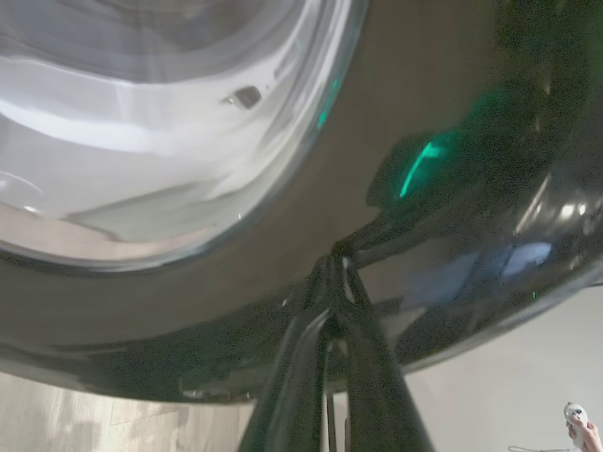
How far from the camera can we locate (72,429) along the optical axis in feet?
1.901

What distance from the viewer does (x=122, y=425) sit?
678 mm

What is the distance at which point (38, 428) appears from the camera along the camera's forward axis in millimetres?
528

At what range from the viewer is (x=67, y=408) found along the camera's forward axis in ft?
1.895

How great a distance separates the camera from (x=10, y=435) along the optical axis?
49.0cm
